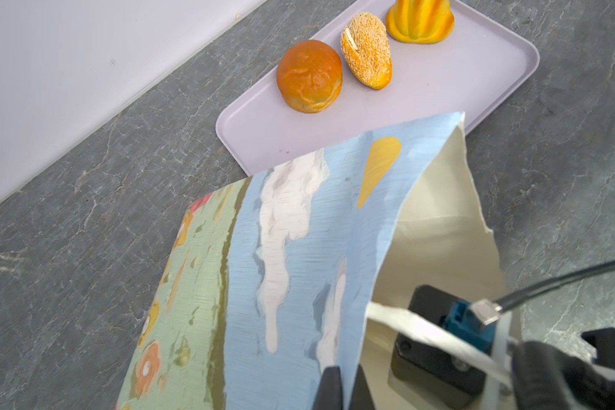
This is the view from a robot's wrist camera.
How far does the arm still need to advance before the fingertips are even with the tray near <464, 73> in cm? 36.3 centimetres more.
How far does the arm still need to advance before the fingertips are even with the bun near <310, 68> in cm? 35.6 centimetres more.
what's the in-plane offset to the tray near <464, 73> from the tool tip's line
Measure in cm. That's 17.5 centimetres to the right and 7.9 centimetres up.
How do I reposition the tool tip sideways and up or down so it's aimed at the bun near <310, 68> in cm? Slide 2.9 centimetres to the left and 8.5 centimetres up.
